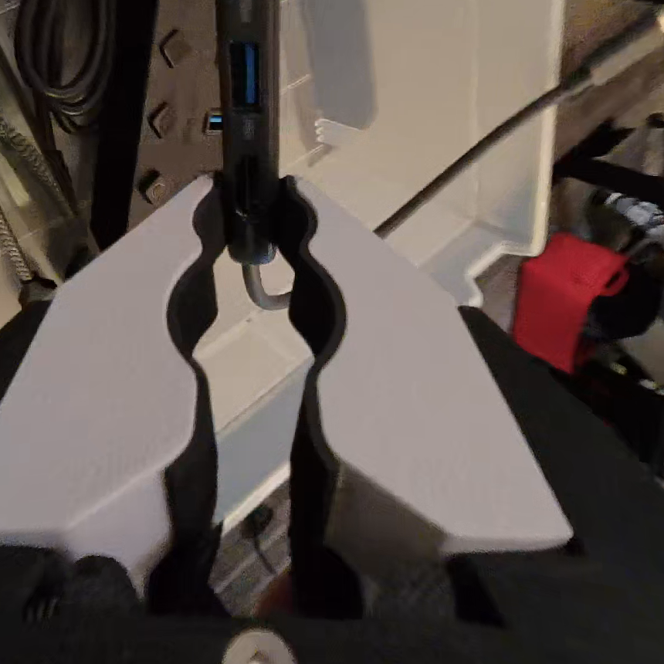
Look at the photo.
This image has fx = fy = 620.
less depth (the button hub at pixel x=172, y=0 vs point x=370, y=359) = Point x=370, y=359.
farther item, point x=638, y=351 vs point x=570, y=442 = Point x=638, y=351.
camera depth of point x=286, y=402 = 203 mm.
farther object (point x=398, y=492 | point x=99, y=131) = Point x=99, y=131.
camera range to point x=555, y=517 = 73 mm.
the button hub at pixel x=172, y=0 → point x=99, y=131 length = 50 mm.
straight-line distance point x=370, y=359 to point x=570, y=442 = 25 mm.
